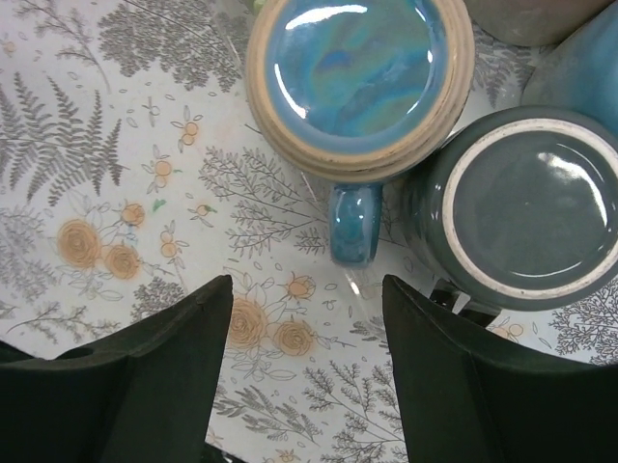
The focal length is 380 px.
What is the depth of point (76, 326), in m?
0.314
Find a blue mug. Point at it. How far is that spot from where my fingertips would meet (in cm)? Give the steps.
Where the fingertips would meet: at (305, 284), depth ~ 14.9 cm
Blue mug: at (358, 77), depth ~ 13.1 cm
Ahead = object depth - fingertip depth = 13.1 - 14.9 = -1.8 cm
Right of the fingertips ~ 1.9 cm
Down from the fingertips ~ -7.4 cm
Distance = sqrt(ahead**2 + right**2 + down**2) = sqrt((-1.8)**2 + 1.9**2 + (-7.4)**2) = 7.8 cm
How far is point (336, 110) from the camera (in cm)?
13.4
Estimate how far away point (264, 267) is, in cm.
27.4
